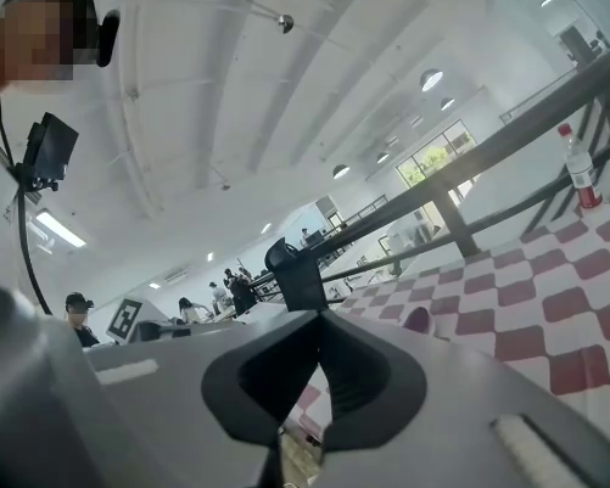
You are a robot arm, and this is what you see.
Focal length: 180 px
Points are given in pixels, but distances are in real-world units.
A straight line from point (320, 132) to point (342, 125) would be 0.73 m long.
The distance between the lens and point (342, 125) is 4.56 m.
The straight-line distance between point (319, 302) and point (295, 297) is 0.25 m.
Relative to the camera, point (449, 327) sits at a depth of 0.34 m.
The straight-line distance between point (276, 274) and point (449, 327) is 1.20 m.
Of the two, point (319, 302) and point (295, 297), the farther is point (295, 297).
The camera depth at point (313, 69) is 2.65 m.
